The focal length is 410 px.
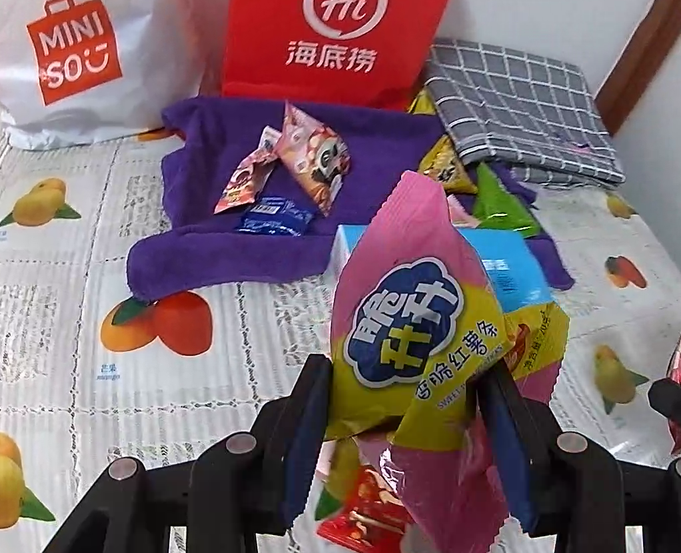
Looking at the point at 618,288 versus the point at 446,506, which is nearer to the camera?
the point at 446,506

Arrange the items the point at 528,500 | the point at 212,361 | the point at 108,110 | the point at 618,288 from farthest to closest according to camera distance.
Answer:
1. the point at 618,288
2. the point at 108,110
3. the point at 212,361
4. the point at 528,500

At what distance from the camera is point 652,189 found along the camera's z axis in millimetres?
593

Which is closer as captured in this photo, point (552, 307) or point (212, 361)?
point (552, 307)

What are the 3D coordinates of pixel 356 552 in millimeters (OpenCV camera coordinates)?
(3, 150, 187)

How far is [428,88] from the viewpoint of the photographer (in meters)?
0.463

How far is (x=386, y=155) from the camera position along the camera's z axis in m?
0.436

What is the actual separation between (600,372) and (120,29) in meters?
0.531

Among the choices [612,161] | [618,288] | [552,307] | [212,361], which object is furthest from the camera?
[612,161]

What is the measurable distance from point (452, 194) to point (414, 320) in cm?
33.5

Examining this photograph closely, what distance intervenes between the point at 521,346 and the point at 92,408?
9.56 inches

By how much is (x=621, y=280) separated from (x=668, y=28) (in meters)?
0.520

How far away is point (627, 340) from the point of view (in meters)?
0.339

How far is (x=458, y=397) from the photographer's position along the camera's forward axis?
0.097m

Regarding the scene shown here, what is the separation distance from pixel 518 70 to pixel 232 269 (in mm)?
516

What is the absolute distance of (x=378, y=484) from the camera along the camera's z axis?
0.661 ft

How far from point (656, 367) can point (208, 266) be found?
0.426m

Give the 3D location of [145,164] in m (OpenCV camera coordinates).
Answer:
(-0.193, -0.105, 0.357)

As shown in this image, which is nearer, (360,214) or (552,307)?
(552,307)

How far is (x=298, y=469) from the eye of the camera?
0.267 feet

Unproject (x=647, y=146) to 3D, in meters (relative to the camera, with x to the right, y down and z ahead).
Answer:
(0.568, -0.245, 0.583)

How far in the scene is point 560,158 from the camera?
457 mm

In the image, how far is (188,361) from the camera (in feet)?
0.826
